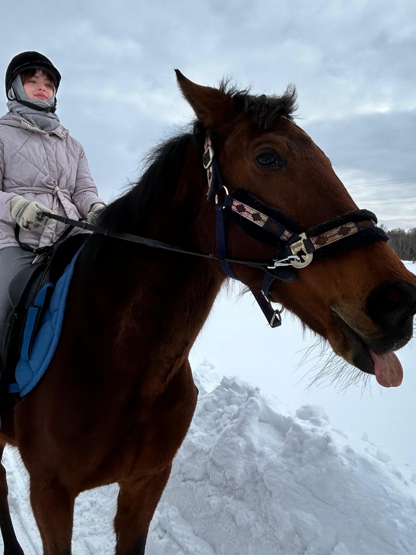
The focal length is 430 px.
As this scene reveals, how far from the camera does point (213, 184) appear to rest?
6.02 feet

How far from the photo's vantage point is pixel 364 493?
3040mm

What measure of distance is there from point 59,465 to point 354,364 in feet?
4.87

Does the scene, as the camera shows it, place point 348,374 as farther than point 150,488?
No

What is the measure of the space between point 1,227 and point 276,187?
192cm

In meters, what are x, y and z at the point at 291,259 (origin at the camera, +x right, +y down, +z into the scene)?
(0.31, -0.08, 1.62)

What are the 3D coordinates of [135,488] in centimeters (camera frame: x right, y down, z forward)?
(-41, 117, 246)

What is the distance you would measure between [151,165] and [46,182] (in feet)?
3.62

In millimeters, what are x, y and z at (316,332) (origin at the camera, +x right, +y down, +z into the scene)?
(424, 208, 1727)

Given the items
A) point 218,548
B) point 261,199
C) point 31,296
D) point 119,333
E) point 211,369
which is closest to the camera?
point 261,199

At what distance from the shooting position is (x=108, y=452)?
213 cm

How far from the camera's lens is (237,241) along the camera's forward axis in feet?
5.79

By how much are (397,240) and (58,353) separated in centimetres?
7731

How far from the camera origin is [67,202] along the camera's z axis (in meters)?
2.92

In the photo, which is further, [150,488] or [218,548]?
[218,548]

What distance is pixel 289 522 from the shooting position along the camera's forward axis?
302 cm

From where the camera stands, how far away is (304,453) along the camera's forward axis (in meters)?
3.53

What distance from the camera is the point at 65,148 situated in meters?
3.05

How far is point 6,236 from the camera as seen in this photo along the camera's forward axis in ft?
9.13

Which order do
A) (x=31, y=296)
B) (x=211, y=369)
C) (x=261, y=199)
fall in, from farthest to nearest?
(x=211, y=369) > (x=31, y=296) > (x=261, y=199)

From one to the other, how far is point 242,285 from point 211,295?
6.6 inches

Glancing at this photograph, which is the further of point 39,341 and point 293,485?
point 293,485

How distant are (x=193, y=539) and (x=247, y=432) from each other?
997 millimetres
